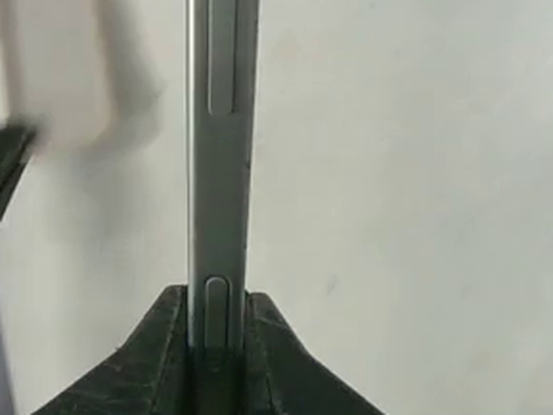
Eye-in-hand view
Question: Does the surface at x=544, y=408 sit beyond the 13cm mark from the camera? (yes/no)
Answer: yes

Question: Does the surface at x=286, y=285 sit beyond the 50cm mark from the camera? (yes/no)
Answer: no

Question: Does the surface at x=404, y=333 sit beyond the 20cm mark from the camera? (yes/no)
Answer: yes

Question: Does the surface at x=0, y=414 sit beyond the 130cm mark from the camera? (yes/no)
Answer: no

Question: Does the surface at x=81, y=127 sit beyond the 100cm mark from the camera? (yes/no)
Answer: no

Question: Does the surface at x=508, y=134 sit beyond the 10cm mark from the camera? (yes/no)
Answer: yes

